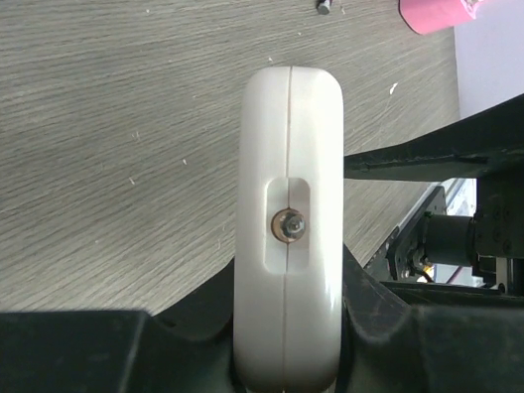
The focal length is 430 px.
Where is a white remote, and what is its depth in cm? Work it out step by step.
Location: (287, 265)
Endpoints: (236, 229), (341, 230)
Apparent size = √((341 − 236)² + (230 − 229)²) = 105 px
Physical size ≈ 1.9 cm
Depth = focal length × physical size ÷ apparent size = 430 × 1.9 ÷ 105 = 7.8 cm
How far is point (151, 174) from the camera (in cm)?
21.8
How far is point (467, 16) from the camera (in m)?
0.496
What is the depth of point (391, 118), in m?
0.479
